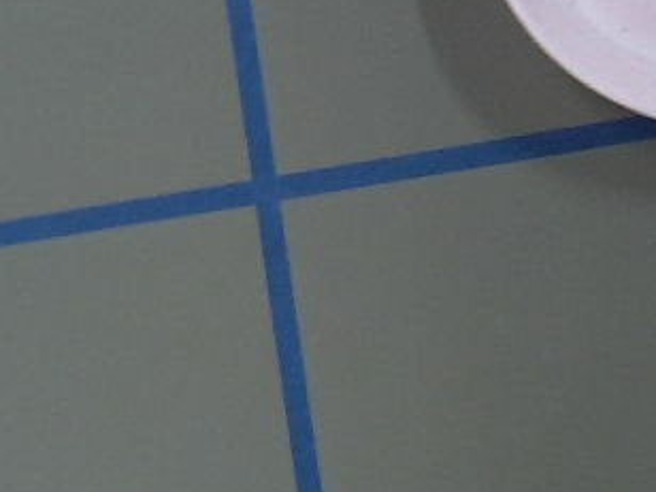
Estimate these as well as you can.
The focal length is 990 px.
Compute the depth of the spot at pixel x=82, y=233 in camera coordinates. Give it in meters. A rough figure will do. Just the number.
0.40

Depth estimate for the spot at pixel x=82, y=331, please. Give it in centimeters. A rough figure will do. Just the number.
40

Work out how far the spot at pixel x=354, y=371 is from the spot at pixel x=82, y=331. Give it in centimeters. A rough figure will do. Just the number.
11

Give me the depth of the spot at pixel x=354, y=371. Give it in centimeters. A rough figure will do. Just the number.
39

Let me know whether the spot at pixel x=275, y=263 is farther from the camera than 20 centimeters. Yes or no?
Yes.

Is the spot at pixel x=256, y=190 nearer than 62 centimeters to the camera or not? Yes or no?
Yes.

